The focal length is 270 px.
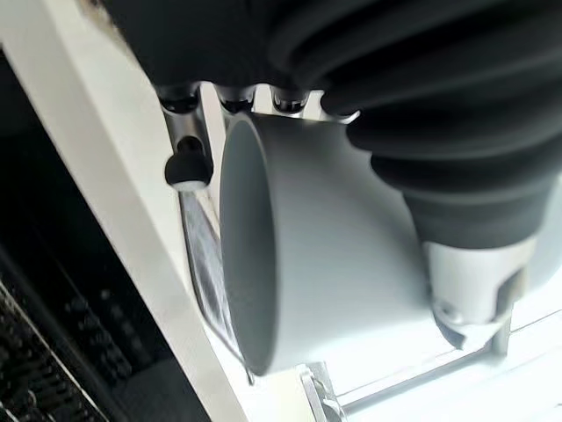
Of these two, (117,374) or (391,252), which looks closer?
(391,252)

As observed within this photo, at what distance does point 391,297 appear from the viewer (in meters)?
0.08

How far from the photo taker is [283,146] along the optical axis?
0.277 ft

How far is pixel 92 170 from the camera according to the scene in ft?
0.73

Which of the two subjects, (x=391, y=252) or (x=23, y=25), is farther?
(x=23, y=25)

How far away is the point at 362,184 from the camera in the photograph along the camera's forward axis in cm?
8.4

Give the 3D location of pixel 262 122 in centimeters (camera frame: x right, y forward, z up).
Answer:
(-0.8, 9.0, 3.4)

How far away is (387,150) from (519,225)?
0.03m

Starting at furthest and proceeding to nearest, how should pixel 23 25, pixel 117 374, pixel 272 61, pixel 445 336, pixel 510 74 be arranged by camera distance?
1. pixel 117 374
2. pixel 23 25
3. pixel 445 336
4. pixel 272 61
5. pixel 510 74

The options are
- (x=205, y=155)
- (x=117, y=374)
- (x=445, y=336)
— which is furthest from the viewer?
(x=117, y=374)

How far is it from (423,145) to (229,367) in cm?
36.8

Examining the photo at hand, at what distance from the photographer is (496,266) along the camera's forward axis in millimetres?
69

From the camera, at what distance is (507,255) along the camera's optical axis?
0.218ft

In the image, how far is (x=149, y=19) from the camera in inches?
2.41

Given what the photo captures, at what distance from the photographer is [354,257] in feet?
0.27

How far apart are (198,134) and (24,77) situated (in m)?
0.18

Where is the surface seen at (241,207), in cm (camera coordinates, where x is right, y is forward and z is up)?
(-2.4, 14.8, 1.0)

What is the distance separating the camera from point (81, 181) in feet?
0.73

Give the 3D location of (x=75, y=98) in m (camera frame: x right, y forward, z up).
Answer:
(-0.159, 0.208, 0.096)

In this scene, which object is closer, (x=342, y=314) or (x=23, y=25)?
(x=342, y=314)

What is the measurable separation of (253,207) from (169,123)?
0.06 metres

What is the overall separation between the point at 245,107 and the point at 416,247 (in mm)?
87
